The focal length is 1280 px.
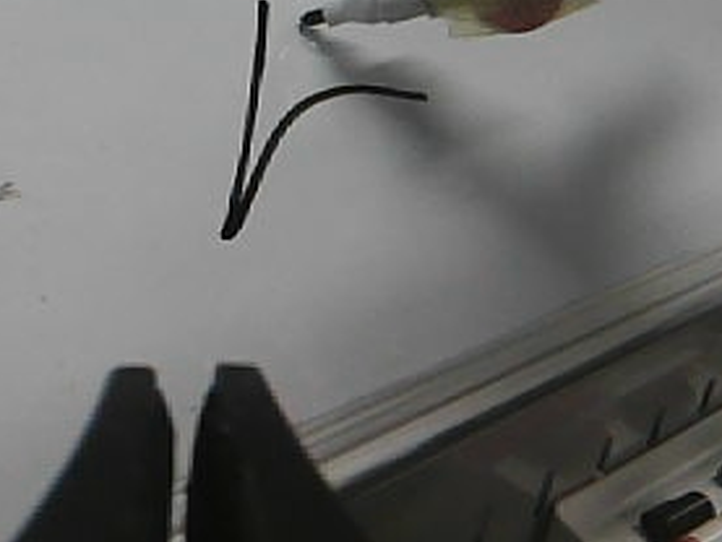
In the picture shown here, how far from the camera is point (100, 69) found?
12.76 inches

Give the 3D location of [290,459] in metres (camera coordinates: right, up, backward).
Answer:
(-0.005, -0.014, -0.097)

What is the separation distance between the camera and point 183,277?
0.322 m

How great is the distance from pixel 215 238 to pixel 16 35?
7.3 cm

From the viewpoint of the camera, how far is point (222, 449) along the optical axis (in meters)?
0.097

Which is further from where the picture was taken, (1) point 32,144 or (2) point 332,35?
(2) point 332,35

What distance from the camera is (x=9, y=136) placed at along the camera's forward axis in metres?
0.302

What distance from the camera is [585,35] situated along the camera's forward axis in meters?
0.452

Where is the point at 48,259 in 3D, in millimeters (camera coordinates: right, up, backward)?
(-74, 2, -300)

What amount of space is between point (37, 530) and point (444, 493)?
1.440ft

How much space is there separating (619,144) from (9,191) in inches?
8.90

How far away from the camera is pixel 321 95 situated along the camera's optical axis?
14.48 inches

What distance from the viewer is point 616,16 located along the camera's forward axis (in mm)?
467

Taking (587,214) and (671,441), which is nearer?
(587,214)

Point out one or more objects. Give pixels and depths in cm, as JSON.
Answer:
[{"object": "white tray", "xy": [613, 519], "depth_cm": 60.0}]

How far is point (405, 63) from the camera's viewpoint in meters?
0.394

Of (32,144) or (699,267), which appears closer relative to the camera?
(32,144)

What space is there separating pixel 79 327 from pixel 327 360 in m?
0.071
